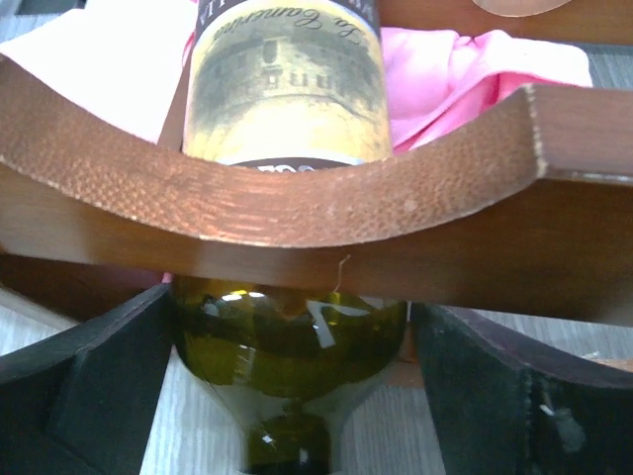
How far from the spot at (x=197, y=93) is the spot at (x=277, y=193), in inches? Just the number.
3.4

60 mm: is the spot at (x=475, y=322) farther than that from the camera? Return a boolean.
true

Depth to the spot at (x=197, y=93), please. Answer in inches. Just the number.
5.4

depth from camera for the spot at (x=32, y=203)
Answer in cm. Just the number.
6.4

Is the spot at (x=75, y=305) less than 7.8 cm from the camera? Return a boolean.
false

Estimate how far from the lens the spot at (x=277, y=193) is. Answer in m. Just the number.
0.066

